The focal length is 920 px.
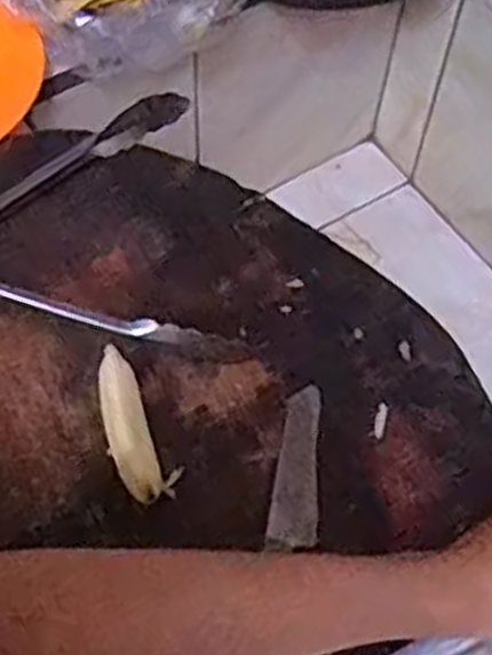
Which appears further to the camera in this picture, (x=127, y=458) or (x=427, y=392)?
(x=427, y=392)

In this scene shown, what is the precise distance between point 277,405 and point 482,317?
1.462 feet

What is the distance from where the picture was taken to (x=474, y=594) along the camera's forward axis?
39.5cm

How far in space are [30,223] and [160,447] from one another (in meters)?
0.179

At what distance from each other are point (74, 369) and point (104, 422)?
0.138 ft

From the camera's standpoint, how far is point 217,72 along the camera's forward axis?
0.780 metres

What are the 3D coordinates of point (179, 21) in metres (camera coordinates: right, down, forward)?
(-0.051, -0.232, 0.682)

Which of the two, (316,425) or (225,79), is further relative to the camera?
(225,79)

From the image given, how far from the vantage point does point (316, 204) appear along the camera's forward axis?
993 millimetres

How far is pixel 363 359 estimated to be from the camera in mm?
566

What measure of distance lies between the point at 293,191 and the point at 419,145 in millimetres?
141

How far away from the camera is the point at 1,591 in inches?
13.08

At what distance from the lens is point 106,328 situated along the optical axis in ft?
1.780

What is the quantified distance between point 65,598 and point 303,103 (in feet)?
2.175

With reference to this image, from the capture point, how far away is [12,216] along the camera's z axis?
1.947 feet

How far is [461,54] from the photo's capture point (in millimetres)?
840

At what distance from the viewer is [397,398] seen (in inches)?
21.68

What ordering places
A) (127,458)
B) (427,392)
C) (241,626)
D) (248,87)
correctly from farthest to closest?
(248,87)
(427,392)
(127,458)
(241,626)

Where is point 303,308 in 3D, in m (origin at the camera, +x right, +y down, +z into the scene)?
(0.036, -0.013, 0.583)

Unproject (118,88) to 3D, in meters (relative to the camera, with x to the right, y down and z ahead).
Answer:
(-0.102, -0.190, 0.719)

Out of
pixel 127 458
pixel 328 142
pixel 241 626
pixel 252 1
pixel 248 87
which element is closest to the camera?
pixel 241 626

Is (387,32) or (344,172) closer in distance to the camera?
(387,32)

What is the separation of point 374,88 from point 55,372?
22.29 inches
